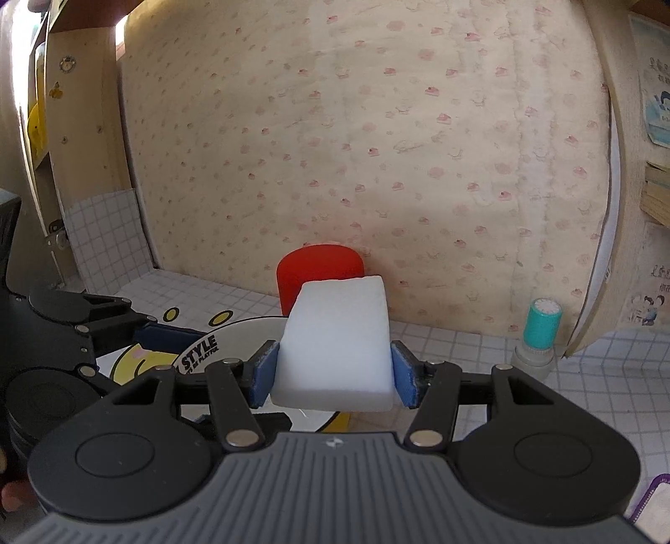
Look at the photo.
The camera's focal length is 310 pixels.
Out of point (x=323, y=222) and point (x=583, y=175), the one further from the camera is point (x=323, y=222).
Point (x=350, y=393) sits 11.3 centimeters from the camera.
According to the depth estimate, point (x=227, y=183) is 31.7 centimeters from the camera.
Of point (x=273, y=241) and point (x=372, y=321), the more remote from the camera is point (x=273, y=241).
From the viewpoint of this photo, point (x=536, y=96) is 15.5 centimeters away.
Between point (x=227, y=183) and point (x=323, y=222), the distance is 12.2 centimeters.
